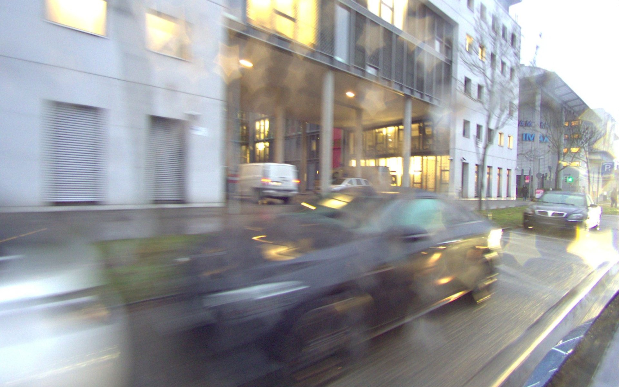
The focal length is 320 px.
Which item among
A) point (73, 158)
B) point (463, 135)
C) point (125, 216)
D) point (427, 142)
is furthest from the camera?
point (427, 142)

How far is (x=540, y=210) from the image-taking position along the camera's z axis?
1082 cm

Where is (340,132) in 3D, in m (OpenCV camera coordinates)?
(4.19, -6.47, 37.59)

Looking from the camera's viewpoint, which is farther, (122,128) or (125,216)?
(122,128)

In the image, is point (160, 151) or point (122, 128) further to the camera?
point (160, 151)

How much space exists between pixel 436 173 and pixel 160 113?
80.0 ft

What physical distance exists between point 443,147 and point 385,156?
6035 mm

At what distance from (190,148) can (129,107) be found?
7.61 feet

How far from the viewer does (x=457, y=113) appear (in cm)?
2578

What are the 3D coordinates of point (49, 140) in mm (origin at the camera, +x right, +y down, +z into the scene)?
(-7479, -1373, 9344)

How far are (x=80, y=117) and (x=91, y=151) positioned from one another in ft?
3.41

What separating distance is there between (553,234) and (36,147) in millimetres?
15902

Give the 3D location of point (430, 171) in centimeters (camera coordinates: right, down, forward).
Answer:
(1177, -167, 3000)

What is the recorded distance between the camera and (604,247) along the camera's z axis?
8.56 m

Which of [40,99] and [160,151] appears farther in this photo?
[160,151]

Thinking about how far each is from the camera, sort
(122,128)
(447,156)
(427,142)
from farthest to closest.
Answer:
(427,142) → (447,156) → (122,128)

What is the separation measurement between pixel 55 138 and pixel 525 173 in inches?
2386

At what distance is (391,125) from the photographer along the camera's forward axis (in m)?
32.1

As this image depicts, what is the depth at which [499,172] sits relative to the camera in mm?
31613

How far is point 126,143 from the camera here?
10.5m

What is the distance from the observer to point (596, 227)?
1229 cm

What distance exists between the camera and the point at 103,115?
10185mm

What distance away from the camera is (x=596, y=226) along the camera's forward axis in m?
12.4
